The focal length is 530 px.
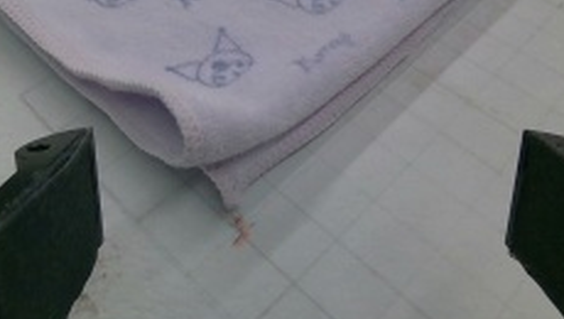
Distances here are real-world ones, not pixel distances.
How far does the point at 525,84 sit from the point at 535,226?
12.8cm

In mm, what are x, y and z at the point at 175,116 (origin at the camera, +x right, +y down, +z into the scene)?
(-31, -12, 151)

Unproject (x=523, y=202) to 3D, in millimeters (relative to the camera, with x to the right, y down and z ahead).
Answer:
(45, 8, 101)

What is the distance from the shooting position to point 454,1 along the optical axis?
23.6 centimetres

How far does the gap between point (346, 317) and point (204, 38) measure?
106mm

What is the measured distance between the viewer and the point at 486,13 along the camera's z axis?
0.232m

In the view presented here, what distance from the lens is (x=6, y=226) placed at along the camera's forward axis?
0.067 metres

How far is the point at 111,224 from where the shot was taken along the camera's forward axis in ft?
0.533

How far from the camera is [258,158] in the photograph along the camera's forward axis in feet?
0.568

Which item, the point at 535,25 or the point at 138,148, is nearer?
the point at 138,148

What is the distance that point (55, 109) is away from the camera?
0.187 meters

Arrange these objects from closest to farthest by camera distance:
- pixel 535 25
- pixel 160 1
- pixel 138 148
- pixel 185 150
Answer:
pixel 185 150
pixel 138 148
pixel 160 1
pixel 535 25

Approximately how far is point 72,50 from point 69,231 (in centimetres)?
11.3

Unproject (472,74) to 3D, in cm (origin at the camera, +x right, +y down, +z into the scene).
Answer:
(7.4, -3.3, 21.0)

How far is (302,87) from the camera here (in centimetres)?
17.7

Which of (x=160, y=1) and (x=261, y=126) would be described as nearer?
(x=261, y=126)

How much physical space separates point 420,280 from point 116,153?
10.5cm

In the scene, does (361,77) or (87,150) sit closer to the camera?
(87,150)

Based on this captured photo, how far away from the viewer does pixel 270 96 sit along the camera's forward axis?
0.564 ft

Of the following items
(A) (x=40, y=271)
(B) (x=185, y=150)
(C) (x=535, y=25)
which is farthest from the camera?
(C) (x=535, y=25)

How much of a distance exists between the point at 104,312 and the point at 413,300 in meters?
0.087

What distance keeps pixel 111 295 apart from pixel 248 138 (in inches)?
2.38

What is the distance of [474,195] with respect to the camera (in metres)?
0.178
